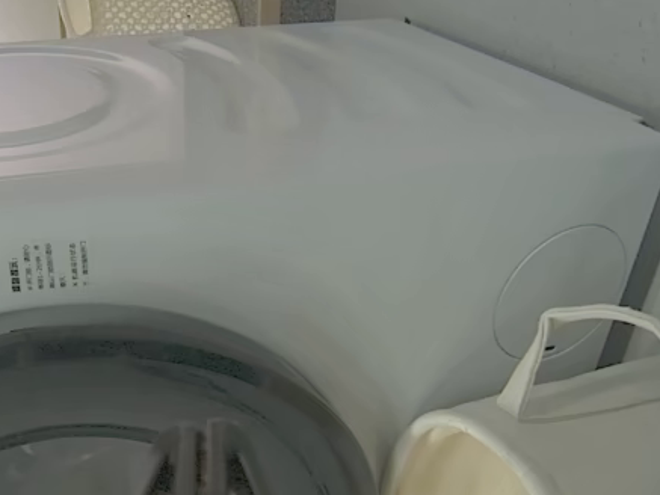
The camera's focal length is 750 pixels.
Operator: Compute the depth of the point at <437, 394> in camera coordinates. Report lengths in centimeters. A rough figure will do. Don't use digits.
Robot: fifty-six centimetres
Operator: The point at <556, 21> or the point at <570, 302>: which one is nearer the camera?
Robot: the point at <570, 302>
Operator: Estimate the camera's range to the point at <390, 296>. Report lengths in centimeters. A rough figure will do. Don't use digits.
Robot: fifty-one centimetres
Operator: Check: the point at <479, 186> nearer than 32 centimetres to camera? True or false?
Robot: false
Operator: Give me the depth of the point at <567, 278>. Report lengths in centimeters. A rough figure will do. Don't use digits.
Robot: fifty-five centimetres
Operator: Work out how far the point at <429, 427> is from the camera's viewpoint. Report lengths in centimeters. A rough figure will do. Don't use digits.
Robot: fifty-four centimetres
